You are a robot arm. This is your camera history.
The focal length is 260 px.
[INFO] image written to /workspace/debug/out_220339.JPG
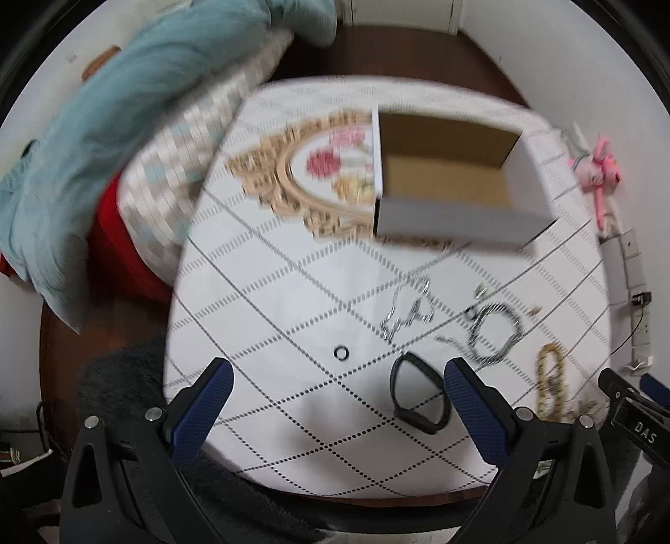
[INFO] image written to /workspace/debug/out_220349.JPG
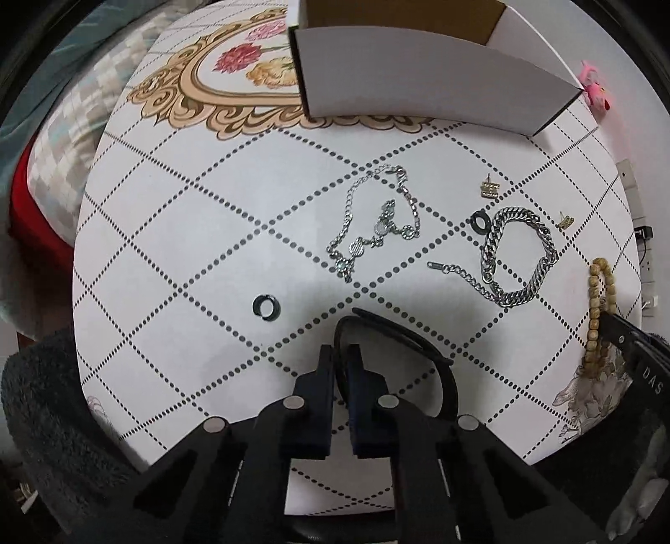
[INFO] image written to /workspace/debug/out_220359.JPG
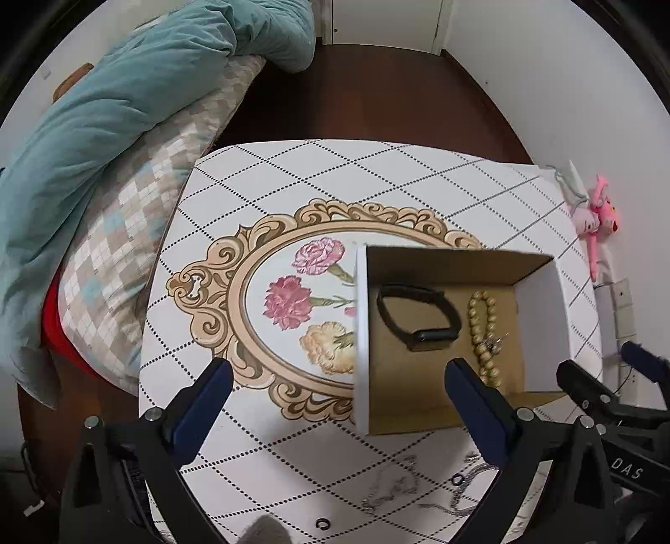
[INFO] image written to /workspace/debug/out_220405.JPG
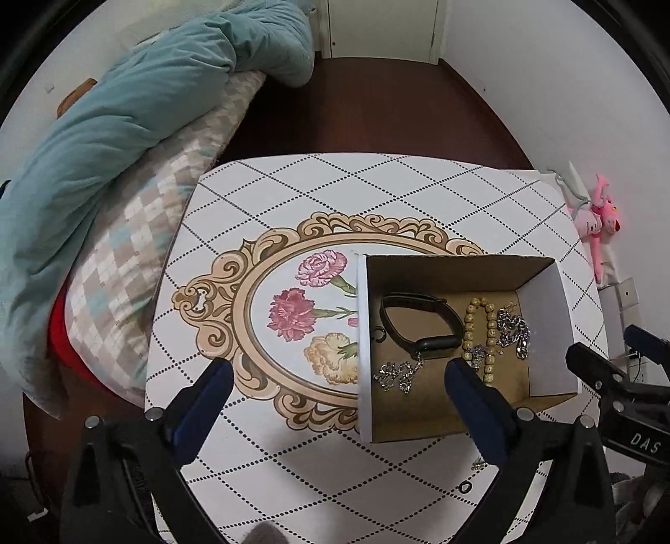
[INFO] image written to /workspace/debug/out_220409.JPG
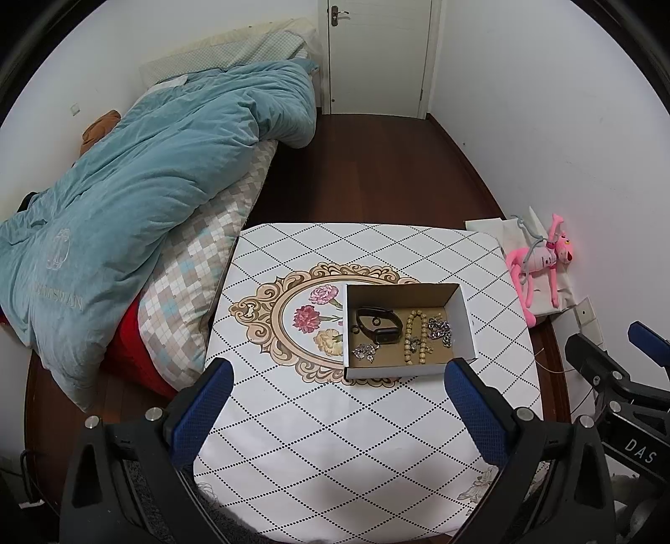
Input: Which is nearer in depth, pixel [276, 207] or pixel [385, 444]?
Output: That would be pixel [385, 444].
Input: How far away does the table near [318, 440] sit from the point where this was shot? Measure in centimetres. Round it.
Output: 30cm, roughly.
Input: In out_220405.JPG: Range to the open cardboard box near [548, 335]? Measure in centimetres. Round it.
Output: 17cm.
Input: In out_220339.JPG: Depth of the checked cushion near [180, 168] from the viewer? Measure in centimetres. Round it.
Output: Close to 29cm.
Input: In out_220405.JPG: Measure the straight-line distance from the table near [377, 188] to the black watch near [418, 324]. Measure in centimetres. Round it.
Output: About 16cm, straight-line.
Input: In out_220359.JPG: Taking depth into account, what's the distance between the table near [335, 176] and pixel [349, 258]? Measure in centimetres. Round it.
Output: approx 10cm
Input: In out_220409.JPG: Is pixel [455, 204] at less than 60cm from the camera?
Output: No
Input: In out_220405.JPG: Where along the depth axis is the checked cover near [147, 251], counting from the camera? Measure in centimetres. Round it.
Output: Roughly 26cm from the viewpoint.
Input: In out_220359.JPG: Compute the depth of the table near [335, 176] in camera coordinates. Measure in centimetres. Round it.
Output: It's roughly 27cm from the lens.
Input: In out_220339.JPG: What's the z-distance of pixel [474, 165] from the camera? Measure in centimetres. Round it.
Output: Maybe 26cm.
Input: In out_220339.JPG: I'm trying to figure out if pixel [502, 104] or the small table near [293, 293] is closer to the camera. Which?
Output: The closer one is the small table near [293, 293].
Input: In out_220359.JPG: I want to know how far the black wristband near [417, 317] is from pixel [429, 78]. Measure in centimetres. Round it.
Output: Straight line: 165cm.
